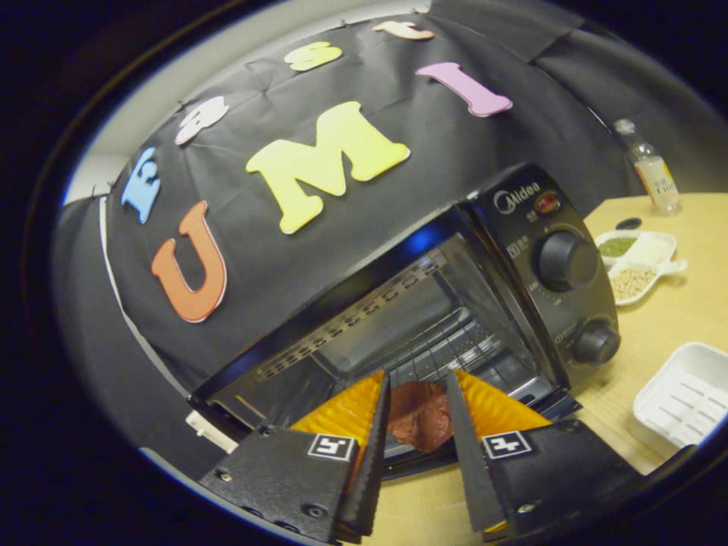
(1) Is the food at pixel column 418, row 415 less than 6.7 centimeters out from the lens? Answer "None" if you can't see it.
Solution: No
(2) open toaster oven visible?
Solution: Yes
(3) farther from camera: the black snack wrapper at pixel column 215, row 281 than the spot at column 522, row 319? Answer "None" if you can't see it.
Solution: None
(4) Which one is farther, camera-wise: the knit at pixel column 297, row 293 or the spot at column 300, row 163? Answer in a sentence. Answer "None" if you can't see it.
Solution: None
